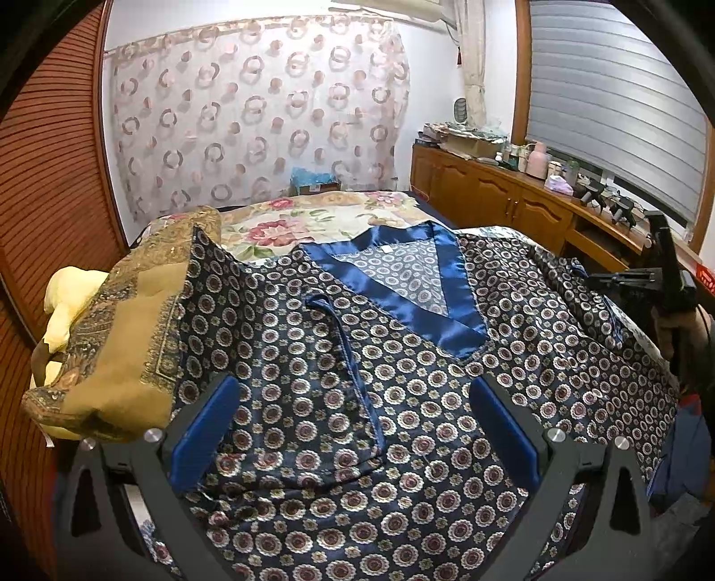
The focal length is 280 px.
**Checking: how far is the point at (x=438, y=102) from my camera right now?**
Roughly 73.6 in

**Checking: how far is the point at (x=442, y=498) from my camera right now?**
Roughly 5.3 in

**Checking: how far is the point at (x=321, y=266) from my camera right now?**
Roughly 13.1 in

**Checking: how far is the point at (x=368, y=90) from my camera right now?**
Roughly 64.6 in

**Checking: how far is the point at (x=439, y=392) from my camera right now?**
Roughly 7.9 in

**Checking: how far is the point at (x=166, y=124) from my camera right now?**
Roughly 50.6 in

